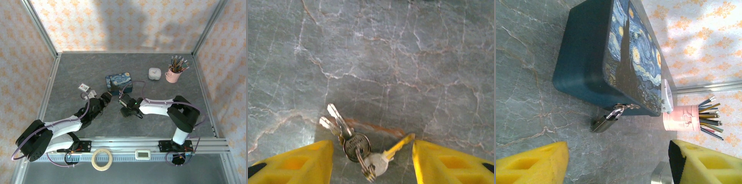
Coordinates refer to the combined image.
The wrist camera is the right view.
To center the gripper on the padlock near <605, 121>, go left or right?
Left.
How far does the hand need to go straight ahead to be even with the padlock near <605, 121>?
Approximately 9.8 cm.
